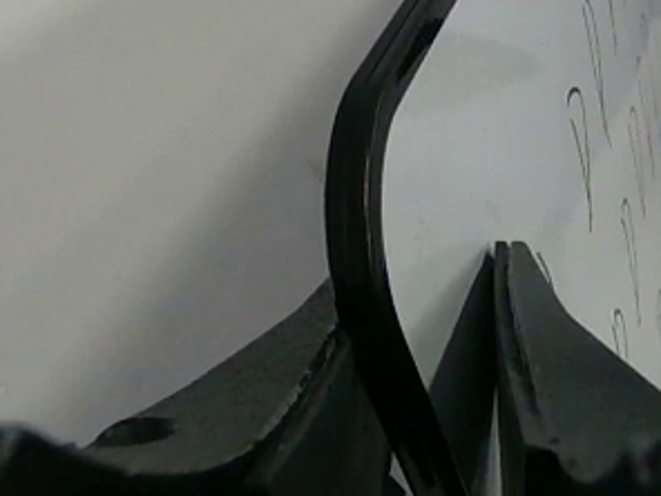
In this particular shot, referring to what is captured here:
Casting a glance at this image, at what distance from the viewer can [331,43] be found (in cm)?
44.4

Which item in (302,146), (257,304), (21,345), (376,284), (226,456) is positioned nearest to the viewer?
(226,456)

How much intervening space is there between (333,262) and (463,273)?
0.03 meters

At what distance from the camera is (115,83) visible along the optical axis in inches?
14.36

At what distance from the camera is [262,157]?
38.6cm

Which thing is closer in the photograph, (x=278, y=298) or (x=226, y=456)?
(x=226, y=456)

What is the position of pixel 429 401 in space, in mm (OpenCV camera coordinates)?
(13, 19, 110)

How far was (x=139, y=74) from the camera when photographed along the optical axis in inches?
14.69

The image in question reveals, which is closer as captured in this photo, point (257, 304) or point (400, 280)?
point (400, 280)

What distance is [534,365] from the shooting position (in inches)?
3.60

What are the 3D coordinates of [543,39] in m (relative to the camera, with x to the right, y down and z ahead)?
(0.046, -0.046, 0.185)

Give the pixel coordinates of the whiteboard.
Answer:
(595, 52)

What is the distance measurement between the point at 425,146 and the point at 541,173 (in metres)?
0.06

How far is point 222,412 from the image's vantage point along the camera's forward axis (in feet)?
0.28

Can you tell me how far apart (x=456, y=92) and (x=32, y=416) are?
0.20 m

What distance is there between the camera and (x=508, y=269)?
125 mm

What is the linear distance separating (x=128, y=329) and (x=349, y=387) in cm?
22.3

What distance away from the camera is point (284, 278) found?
363 mm
